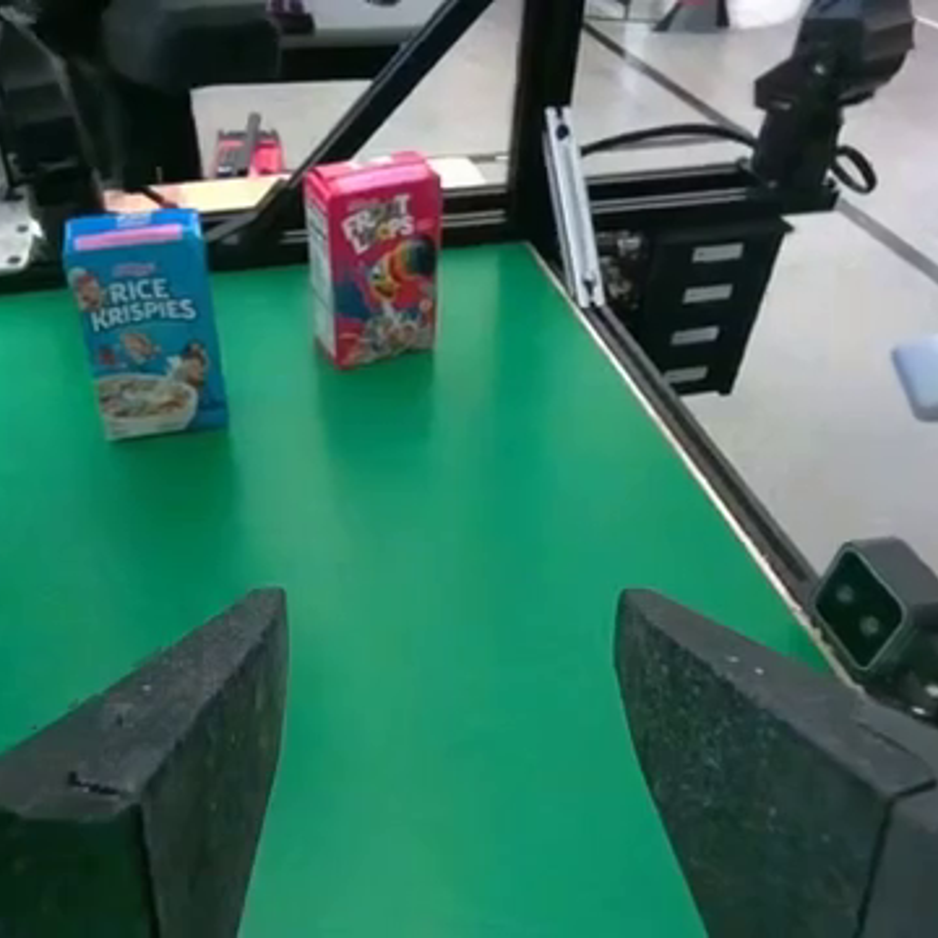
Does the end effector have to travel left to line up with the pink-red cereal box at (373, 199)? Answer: Yes
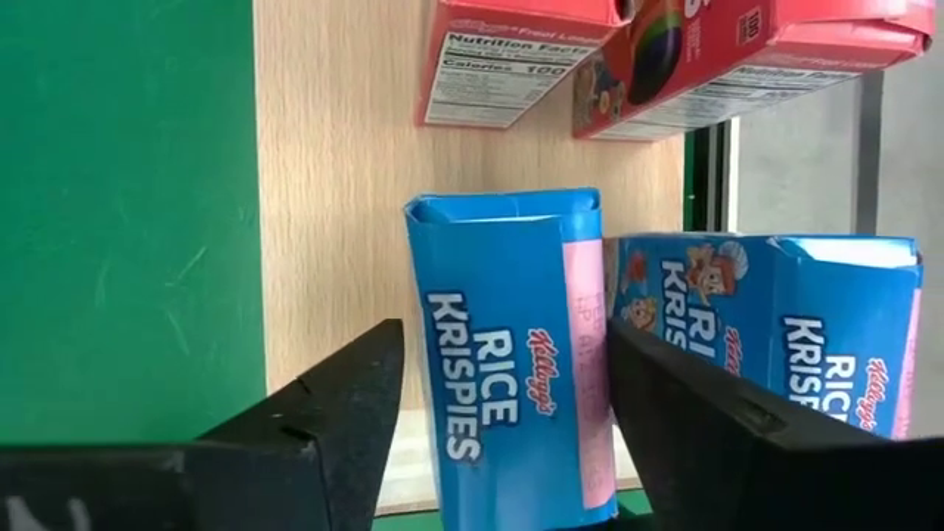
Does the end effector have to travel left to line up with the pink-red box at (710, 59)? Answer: No
